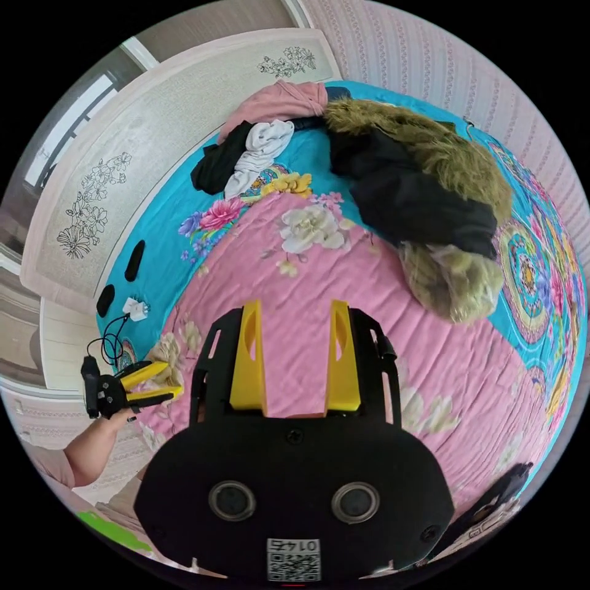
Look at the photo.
please estimate depth for point x=269, y=448
=> About 4.1 centimetres.
How far is point x=296, y=285 away from point x=269, y=448?
=> Straight line: 23.2 centimetres.
Which one is closer up, point x=296, y=285 or point x=335, y=384?
=> Point x=335, y=384, it seems.
Say the depth of point x=360, y=267.
=> Around 24.8 centimetres.
Measure how far point x=360, y=267 and point x=358, y=263 are from each other.
=> My estimate is 0.8 centimetres.
